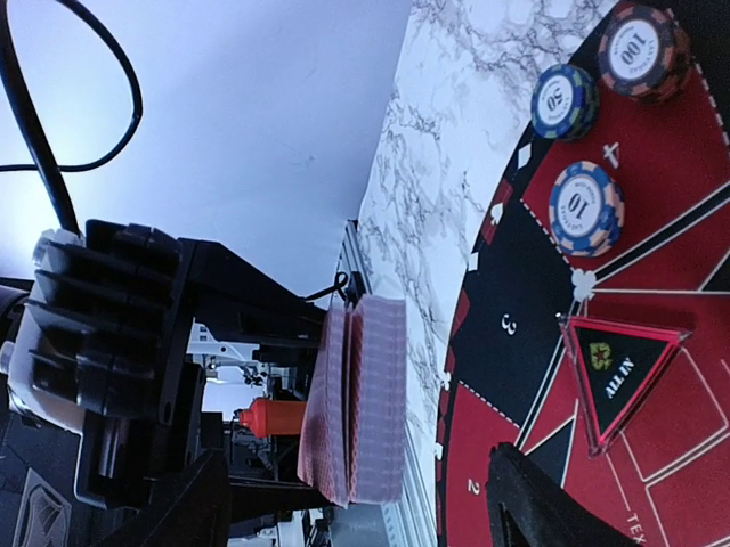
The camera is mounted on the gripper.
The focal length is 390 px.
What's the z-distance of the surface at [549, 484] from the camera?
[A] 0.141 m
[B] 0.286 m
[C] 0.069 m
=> C
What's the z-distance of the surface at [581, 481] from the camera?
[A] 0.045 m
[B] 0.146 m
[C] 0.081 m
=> B
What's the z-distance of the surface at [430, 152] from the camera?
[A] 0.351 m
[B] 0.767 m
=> A
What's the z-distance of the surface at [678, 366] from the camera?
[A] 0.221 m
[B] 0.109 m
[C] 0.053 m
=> B
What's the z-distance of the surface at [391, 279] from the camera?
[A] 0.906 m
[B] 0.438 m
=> B
